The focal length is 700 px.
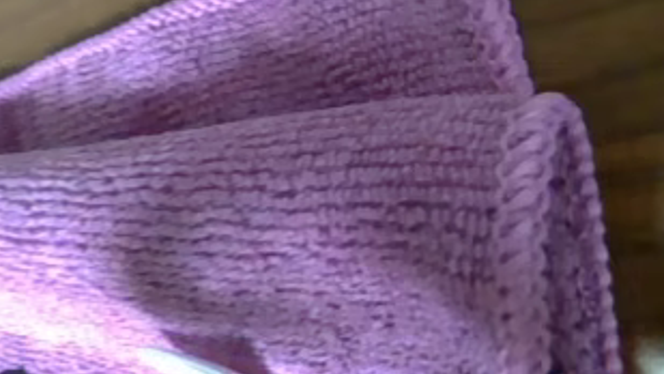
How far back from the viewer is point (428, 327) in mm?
85

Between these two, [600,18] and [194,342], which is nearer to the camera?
[600,18]

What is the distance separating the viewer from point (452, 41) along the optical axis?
0.310 feet

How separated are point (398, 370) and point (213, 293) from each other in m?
0.028

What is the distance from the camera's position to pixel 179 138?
0.356 feet

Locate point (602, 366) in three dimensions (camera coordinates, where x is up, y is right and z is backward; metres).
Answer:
(-0.022, 0.033, -0.090)

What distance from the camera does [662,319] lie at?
0.090 m

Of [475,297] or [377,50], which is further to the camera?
[377,50]

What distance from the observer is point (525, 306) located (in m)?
0.076

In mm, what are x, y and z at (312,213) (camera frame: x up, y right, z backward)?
(-3, -3, -88)

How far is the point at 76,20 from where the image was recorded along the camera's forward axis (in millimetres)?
139

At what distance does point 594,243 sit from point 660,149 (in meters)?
0.013

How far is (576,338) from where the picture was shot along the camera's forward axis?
0.290 ft

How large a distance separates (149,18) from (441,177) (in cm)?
7.2

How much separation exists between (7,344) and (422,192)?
11.7 centimetres

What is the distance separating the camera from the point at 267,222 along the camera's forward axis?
3.62 inches

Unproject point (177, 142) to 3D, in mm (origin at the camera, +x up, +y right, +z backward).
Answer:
(7, -24, -107)

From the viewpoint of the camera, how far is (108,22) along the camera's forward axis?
0.439ft

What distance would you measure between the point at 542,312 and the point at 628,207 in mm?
22

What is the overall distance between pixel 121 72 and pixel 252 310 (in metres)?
0.060

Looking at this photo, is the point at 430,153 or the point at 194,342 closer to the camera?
the point at 430,153
